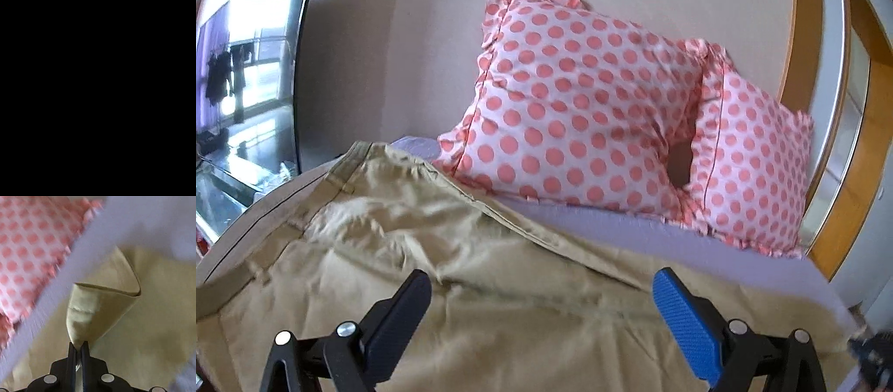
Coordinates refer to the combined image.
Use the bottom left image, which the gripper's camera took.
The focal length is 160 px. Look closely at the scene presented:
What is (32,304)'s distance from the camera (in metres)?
0.395

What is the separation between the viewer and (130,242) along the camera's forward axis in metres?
0.209

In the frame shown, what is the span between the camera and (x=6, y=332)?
449 mm

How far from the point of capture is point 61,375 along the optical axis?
8.1 centimetres

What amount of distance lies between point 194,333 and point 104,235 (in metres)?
0.224

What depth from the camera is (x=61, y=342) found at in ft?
0.715

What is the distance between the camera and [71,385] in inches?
2.92

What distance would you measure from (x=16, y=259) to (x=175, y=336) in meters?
0.369

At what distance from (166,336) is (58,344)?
0.518ft

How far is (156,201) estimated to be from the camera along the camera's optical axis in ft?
0.681

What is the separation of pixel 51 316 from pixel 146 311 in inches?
7.52

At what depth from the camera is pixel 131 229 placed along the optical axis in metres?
0.222

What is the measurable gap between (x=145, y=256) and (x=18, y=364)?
1.031 ft

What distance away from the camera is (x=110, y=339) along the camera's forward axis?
0.157 metres

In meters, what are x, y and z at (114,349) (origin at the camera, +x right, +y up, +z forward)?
(0.017, -0.052, 0.148)

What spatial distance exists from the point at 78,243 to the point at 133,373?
297 mm

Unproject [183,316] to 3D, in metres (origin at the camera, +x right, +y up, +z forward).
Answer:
(0.067, -0.016, 0.113)

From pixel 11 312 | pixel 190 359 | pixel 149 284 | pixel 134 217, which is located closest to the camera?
pixel 190 359

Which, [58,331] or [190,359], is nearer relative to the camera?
[190,359]

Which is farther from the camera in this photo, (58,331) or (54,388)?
(58,331)

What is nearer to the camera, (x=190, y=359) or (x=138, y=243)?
(x=190, y=359)

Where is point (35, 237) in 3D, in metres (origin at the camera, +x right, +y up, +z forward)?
(-0.145, 0.137, 0.350)

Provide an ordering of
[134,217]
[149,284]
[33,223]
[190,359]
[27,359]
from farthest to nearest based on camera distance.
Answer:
[33,223]
[27,359]
[134,217]
[149,284]
[190,359]
